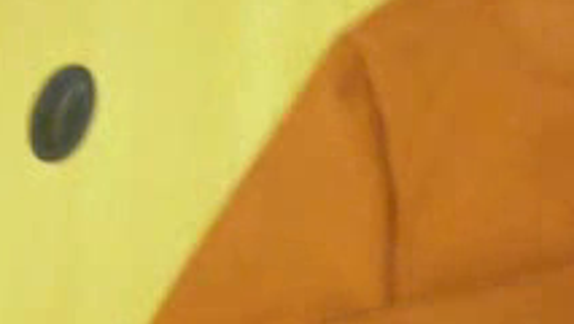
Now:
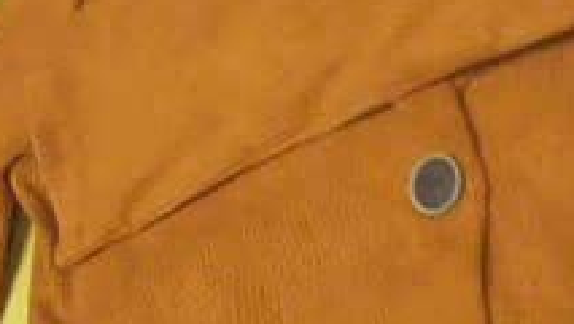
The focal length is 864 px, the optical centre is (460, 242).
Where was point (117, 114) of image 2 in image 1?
out of view
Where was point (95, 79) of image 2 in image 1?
out of view
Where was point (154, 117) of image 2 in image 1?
out of view
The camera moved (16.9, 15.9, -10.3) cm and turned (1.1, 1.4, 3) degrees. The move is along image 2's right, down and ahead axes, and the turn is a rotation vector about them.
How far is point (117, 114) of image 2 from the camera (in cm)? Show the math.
In image 1: out of view, so can't triangulate
Depth by eye ~ 37.3 cm
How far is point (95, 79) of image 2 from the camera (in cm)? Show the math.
In image 1: out of view, so can't triangulate
Depth by eye ~ 38.4 cm
